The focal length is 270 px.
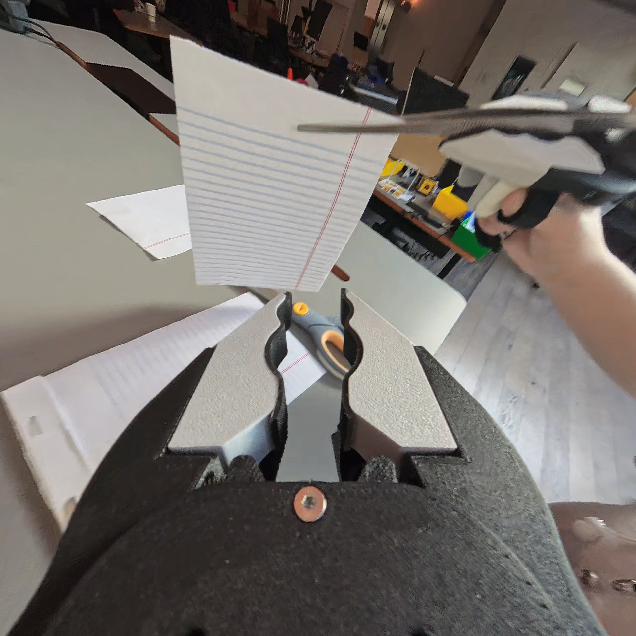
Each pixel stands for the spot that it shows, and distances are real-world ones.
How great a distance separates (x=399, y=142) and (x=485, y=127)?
1727 millimetres

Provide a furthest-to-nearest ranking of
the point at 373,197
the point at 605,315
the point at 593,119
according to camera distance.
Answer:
the point at 373,197 → the point at 605,315 → the point at 593,119

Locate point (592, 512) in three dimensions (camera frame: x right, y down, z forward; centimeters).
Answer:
(25.5, 18.1, 24.8)

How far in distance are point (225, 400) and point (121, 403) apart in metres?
0.176

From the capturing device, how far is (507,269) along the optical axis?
3.230 meters

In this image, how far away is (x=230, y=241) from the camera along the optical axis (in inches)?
8.19

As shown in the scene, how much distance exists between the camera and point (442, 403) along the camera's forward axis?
0.074 m

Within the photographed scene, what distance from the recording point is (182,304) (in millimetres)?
273

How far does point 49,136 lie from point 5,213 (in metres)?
0.195

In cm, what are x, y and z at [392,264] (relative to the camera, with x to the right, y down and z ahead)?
(12.5, -9.0, 45.1)

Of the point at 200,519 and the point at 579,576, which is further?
the point at 579,576

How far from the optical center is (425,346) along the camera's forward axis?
0.349 metres

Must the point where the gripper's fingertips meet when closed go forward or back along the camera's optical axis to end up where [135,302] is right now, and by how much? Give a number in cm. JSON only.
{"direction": "forward", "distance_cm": 10.5}

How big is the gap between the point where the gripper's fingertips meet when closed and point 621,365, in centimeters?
32.2

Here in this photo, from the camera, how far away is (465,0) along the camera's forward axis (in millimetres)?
4618

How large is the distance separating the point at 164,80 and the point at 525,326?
302.6 cm

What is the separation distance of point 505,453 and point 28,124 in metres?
0.643

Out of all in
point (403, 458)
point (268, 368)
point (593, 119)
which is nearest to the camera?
point (403, 458)

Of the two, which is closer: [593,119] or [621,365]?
[593,119]

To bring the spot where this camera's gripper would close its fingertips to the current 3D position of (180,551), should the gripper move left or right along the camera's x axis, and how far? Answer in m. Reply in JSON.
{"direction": "left", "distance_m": 0.022}

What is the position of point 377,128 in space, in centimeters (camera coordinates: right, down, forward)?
(3.5, -11.1, 15.7)

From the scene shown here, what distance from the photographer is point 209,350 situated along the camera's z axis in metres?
0.094

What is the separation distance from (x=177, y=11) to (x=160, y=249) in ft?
16.540

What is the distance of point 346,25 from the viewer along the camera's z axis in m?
4.977

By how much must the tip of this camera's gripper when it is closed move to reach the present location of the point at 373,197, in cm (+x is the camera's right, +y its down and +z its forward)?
(36.0, -76.4, 156.7)

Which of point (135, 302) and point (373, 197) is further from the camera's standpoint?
point (373, 197)

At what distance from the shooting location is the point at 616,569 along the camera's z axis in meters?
0.200
